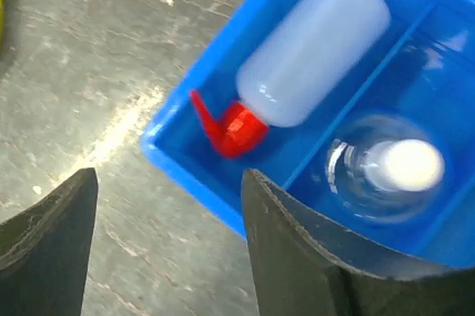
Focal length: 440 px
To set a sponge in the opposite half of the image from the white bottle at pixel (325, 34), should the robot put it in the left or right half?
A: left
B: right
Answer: A: left
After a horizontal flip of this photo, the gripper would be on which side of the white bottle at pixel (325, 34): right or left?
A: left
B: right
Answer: B: right
